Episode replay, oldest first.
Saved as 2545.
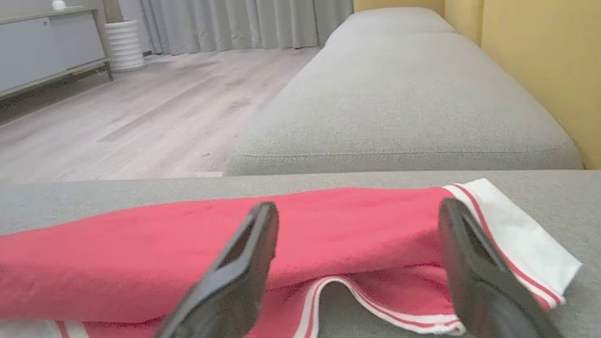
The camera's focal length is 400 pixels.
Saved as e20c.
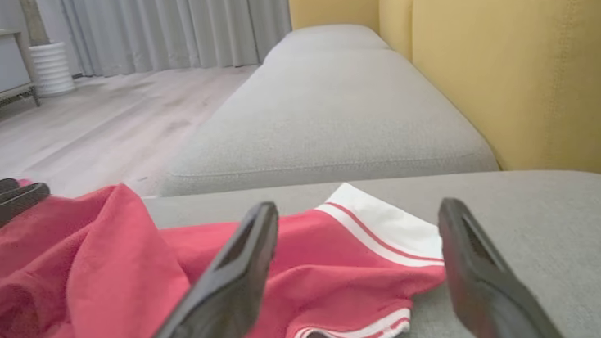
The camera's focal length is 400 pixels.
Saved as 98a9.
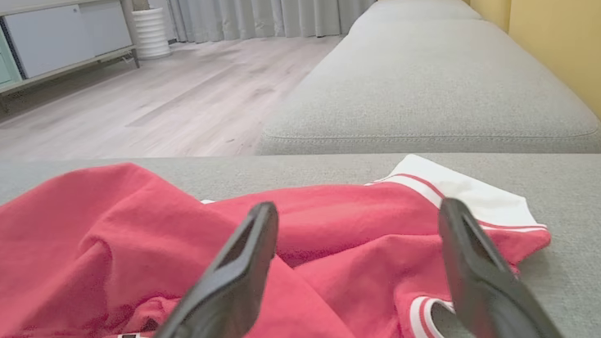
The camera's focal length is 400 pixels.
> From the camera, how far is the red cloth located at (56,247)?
0.26 m
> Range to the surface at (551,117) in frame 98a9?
0.56 m
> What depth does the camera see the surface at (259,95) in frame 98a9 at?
2.18 m
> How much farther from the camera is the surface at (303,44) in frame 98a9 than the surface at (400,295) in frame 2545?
3.20 m
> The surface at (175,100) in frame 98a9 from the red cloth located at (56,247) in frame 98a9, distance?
2.10 m
